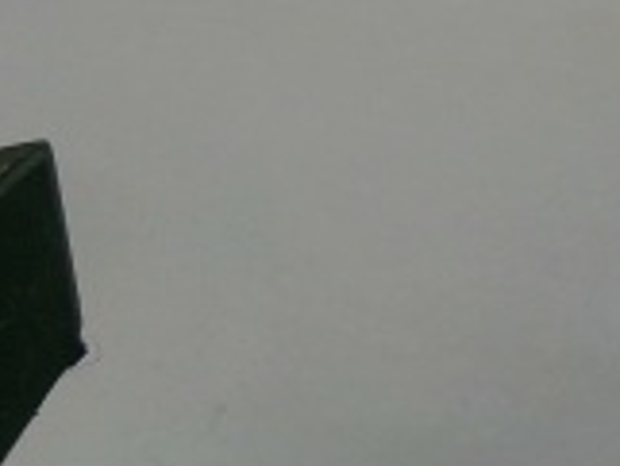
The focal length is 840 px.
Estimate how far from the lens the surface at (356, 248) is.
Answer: 21.2 centimetres
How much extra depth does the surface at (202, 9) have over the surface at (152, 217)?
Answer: 10.3 centimetres
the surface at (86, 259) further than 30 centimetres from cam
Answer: No
